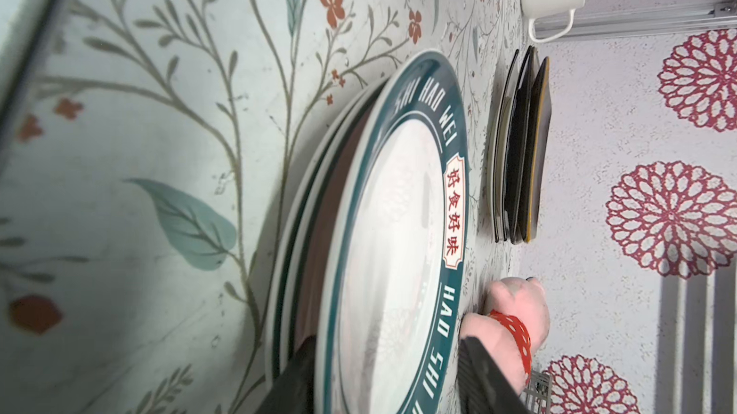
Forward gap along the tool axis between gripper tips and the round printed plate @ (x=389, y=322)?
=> 5.4 centimetres
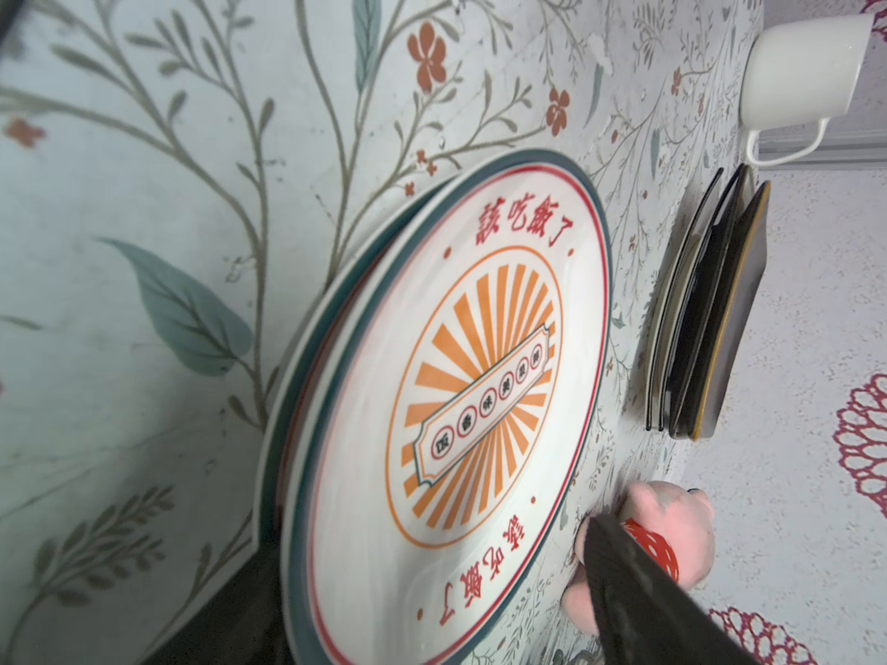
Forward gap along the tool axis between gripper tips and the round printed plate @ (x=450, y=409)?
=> 4.1 centimetres
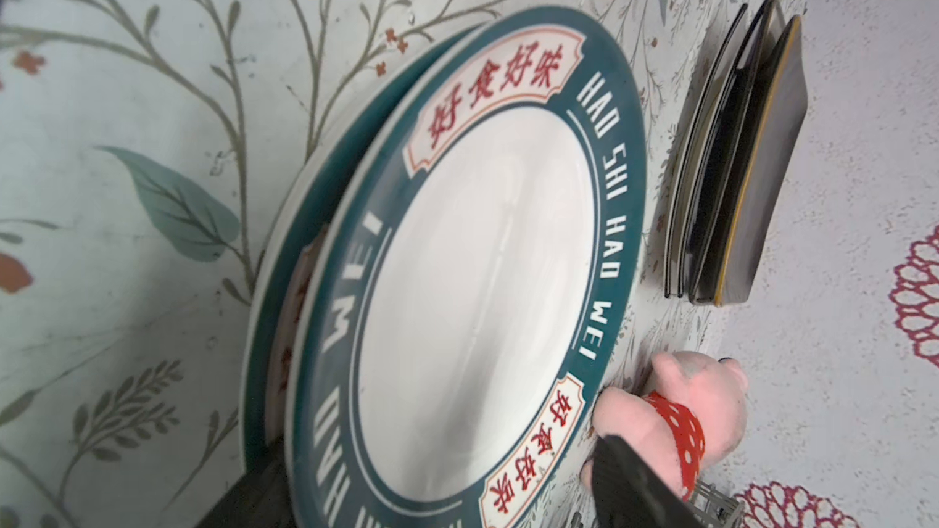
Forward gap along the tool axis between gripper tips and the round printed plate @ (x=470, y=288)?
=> 7.0 centimetres
